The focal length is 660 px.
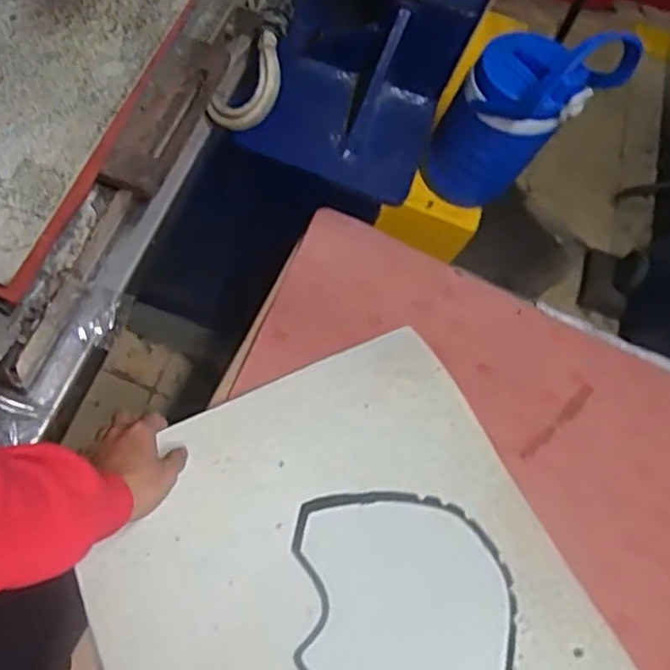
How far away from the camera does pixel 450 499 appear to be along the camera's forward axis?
69.7 cm

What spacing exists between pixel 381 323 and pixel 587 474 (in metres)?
0.234

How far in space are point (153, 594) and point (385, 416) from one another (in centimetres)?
27.1

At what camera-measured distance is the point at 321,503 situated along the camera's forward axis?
2.152 ft

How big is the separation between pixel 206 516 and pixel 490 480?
0.914 ft

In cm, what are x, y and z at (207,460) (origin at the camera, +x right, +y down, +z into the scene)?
(-12.2, 11.2, 62.9)

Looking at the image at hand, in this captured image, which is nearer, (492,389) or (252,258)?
(492,389)

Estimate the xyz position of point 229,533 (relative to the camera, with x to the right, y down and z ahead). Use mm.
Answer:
(-99, 171, 623)

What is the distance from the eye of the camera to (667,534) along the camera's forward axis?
74.0 centimetres

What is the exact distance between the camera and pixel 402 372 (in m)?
0.721

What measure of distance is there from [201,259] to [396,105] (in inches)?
17.71

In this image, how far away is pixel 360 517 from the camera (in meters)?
0.663

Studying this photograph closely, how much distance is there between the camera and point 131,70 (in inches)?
18.99

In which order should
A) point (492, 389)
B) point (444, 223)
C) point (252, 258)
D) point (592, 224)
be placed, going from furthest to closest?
1. point (592, 224)
2. point (252, 258)
3. point (444, 223)
4. point (492, 389)

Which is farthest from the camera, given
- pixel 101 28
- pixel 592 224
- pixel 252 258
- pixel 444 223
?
pixel 592 224

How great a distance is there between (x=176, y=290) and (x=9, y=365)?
721 mm

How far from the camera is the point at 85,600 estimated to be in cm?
57.6

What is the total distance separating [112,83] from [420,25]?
36.8cm

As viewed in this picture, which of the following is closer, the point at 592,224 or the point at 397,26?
the point at 397,26

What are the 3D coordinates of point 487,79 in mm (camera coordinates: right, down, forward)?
(153, -266, 697)

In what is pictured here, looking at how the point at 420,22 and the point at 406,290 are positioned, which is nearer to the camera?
the point at 420,22

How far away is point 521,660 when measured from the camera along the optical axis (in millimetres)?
661

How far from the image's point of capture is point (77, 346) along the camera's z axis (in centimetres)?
48.7
